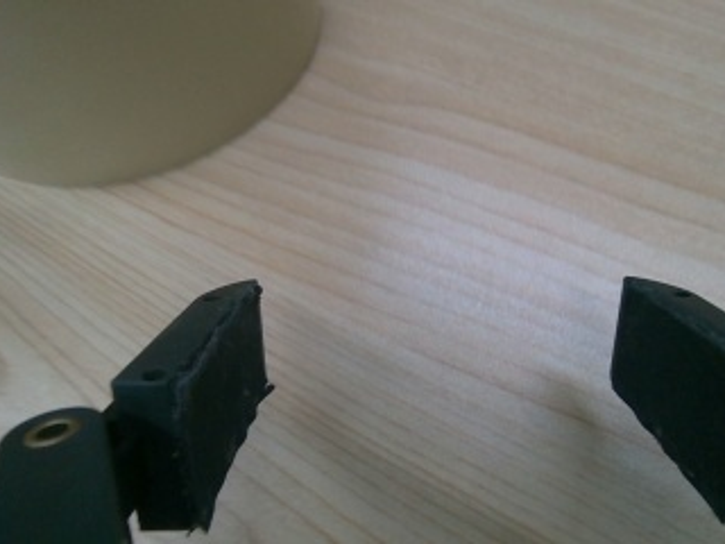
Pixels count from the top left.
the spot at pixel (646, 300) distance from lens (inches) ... 3
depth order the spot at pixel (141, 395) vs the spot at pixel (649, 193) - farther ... spot at pixel (649, 193)
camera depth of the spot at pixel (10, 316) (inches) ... 5
